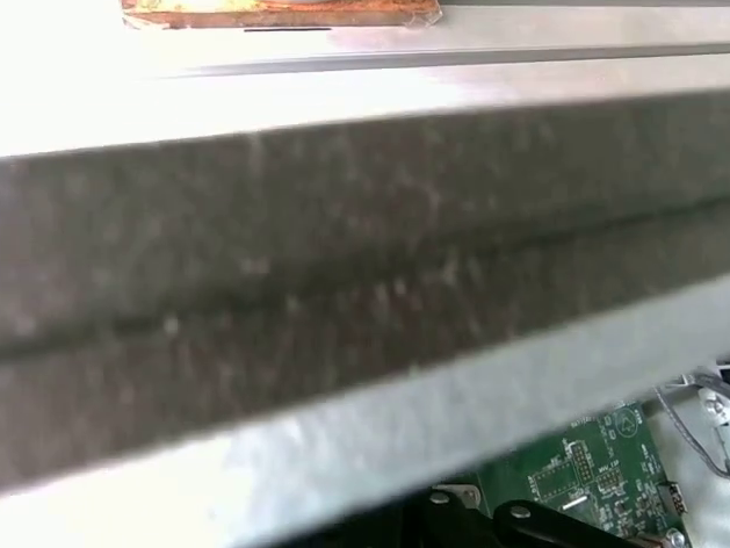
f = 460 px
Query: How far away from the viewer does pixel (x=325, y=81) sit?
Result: 0.222 m
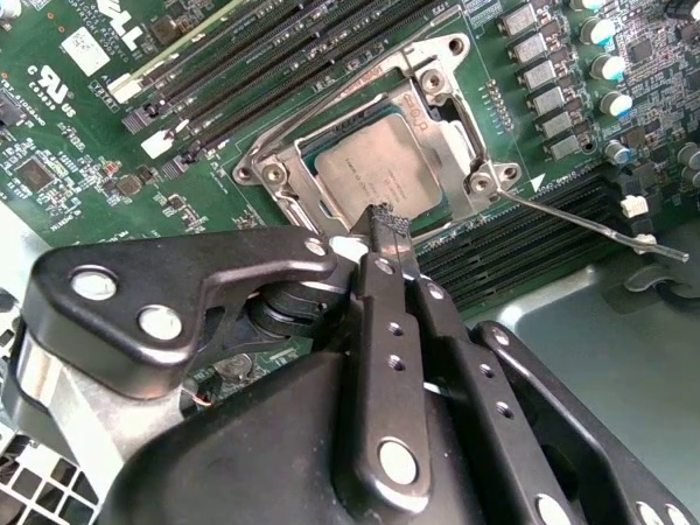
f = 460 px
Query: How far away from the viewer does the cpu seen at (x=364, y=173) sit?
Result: 0.181 m
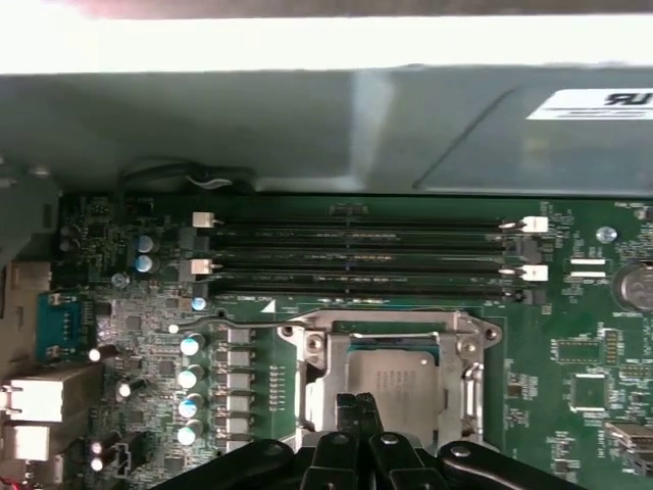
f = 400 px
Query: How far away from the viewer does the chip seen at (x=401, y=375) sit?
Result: 0.179 m
